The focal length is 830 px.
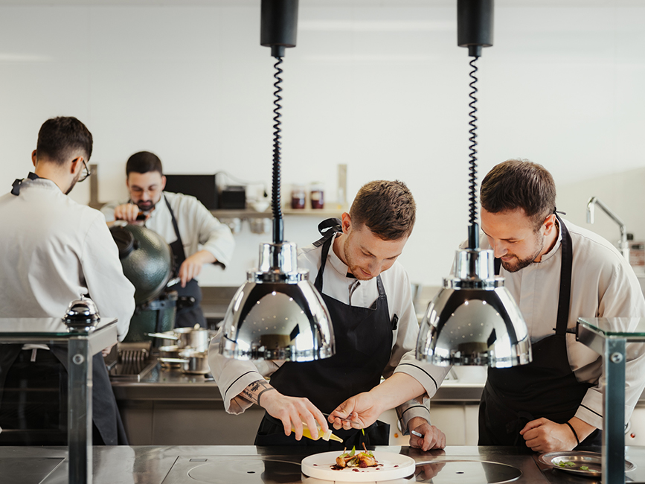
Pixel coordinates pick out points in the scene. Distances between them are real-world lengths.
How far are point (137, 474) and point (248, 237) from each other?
335 cm

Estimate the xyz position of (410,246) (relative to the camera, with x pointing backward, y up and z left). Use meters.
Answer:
(-5.09, -0.03, -0.54)

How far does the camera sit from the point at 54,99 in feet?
16.7

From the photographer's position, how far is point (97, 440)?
2.89 metres

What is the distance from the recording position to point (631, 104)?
16.3 feet

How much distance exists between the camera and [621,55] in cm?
495

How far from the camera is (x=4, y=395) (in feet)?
9.60

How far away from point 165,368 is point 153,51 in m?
2.38

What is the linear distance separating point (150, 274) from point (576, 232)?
1729 millimetres

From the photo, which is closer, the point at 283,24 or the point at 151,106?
the point at 283,24

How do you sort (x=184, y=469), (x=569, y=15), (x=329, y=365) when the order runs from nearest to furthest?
(x=184, y=469) < (x=329, y=365) < (x=569, y=15)

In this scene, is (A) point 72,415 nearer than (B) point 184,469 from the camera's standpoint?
Yes

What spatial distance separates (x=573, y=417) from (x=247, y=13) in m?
3.56

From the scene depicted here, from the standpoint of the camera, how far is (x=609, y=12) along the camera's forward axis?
493 cm

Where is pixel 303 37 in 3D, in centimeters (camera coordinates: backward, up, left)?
(-500, 124, 11)

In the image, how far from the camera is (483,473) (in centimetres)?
186

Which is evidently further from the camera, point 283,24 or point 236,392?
point 236,392

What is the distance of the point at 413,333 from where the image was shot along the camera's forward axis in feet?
8.05

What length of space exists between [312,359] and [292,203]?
364 cm

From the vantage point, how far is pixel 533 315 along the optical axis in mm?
2317

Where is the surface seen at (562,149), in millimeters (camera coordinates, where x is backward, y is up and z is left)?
(-5019, 567, -1471)

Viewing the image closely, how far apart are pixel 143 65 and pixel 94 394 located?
2706 mm

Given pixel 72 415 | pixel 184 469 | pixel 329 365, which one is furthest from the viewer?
pixel 329 365
